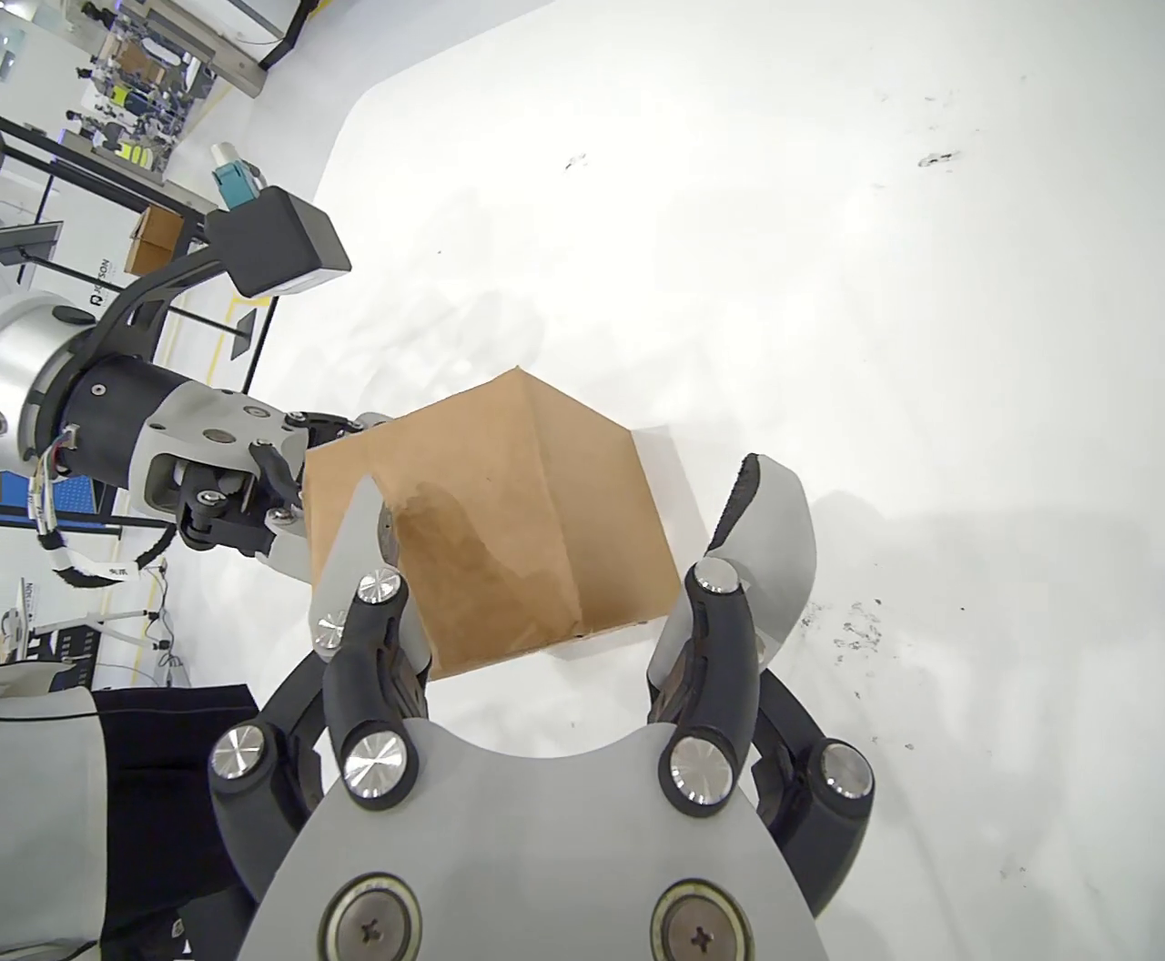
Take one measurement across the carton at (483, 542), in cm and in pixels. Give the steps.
True span ≈ 7.9 cm
Edges: (437, 402), (521, 655)
Span in the image = √((521 − 437)² + (655 − 402)²) = 267 px
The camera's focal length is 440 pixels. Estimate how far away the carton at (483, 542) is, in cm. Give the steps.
Distance = focal length × true span ÷ span in the image = 440 × 7.9 ÷ 267 = 13.0 cm
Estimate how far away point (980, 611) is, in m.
0.117
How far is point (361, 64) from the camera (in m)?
2.148
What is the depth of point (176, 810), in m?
0.591
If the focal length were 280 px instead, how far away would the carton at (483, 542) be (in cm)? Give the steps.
Distance = focal length × true span ÷ span in the image = 280 × 7.9 ÷ 267 = 8.3 cm
